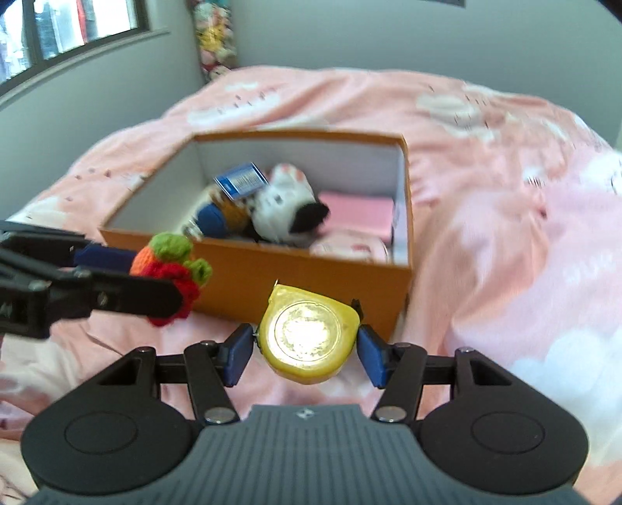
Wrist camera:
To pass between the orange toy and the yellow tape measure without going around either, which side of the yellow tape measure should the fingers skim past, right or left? Left.
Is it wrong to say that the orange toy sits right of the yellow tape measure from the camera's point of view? Yes.
